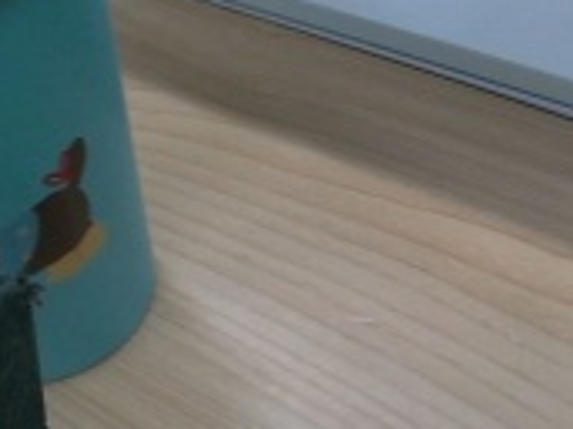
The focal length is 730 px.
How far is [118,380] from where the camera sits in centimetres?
18.6

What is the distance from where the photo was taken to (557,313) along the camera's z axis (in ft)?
0.620

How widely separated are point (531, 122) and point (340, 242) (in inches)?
3.13

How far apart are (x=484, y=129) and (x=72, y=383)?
5.84 inches

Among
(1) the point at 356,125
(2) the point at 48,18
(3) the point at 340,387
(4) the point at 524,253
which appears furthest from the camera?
(1) the point at 356,125

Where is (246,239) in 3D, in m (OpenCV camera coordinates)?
(-0.012, 0.008, 0.214)

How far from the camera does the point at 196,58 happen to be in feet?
0.897

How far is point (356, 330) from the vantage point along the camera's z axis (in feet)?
0.626

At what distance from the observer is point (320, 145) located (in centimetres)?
23.8

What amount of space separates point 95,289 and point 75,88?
2.10 inches

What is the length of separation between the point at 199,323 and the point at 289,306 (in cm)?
2.5

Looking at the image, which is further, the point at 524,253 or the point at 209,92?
the point at 209,92

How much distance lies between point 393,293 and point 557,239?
1.99 inches

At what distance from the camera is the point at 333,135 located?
24.1 cm

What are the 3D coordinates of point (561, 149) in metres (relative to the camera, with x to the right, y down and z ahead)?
(0.087, -0.020, 0.229)

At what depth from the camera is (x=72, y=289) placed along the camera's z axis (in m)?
0.161

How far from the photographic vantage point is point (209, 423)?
176 mm

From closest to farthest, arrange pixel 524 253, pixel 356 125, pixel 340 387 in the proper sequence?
pixel 340 387 < pixel 524 253 < pixel 356 125

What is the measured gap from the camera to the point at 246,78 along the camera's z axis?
0.263 m

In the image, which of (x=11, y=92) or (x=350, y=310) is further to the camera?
(x=350, y=310)

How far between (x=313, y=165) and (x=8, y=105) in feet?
0.405

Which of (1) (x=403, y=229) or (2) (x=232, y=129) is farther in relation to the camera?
(2) (x=232, y=129)

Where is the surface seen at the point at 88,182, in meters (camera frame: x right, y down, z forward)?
(-0.039, -0.006, 0.147)
